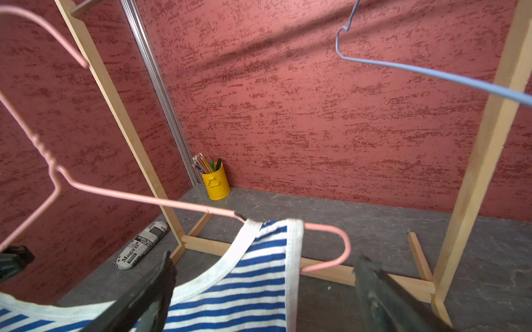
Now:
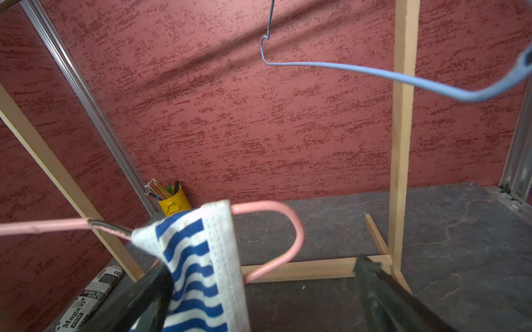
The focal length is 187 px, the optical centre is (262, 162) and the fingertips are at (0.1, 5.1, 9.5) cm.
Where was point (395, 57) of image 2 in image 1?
[501, 67]
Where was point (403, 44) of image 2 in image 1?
[517, 54]
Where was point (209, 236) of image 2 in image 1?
[288, 237]
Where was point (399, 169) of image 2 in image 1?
[470, 196]
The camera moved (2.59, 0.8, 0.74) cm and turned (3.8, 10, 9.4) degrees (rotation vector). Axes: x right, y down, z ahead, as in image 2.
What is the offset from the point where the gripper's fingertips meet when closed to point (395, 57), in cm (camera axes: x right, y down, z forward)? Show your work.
Same point in image 1: (501, 67)
Lens distortion: small
With the camera's turn undone = (501, 67) rotated by (-3.8, -10, -9.4) degrees = (412, 68)
Parallax in x = 412 - 395 = 17 px
Pixels from centre = 412 - 262 = 150 px
Depth = (focal length * move right - pixels from centre * move ahead) / parallax = (187 * 2.59 - 150 * 0.74) / 17 = (484.33 - 111) / 17 = 373.33 / 17 = 22.0 cm
Right of the camera ~ 15.8 cm
Down from the camera ~ -11.7 cm
From the fingertips = (right, down, depth) - fingertips = (15.8, -11.7, 22.0) - (0.1, 5.1, 9.5) = (15.7, -16.8, 12.5) cm
Between the fingers? no
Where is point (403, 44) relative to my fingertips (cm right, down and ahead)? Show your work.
Same point in image 1: (517, 54)
Lens distortion: small, but non-square pixels can throw off triangulation
Depth by eye ~ 20.5 cm
Right of the camera ~ 15.5 cm
Down from the camera ~ -12.2 cm
From the fingertips = (right, down, depth) - fingertips = (15.5, -12.2, 20.5) - (0.1, 5.1, 9.5) = (15.4, -17.3, 11.0) cm
Between the fingers? no
